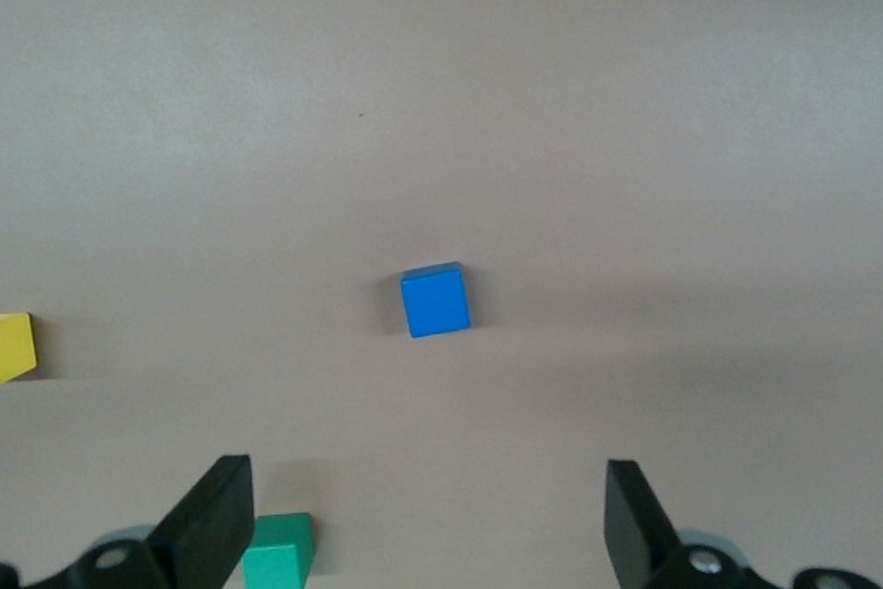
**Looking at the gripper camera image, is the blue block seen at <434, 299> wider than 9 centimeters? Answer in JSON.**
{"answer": false}

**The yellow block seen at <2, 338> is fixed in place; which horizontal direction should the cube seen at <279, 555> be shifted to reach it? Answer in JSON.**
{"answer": "left"}

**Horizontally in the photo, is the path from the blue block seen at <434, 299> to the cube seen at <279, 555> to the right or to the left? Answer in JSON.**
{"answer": "left"}

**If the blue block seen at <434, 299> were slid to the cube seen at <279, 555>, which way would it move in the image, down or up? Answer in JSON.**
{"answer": "down"}

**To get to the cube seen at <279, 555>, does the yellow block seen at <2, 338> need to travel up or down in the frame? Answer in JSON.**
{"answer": "down"}

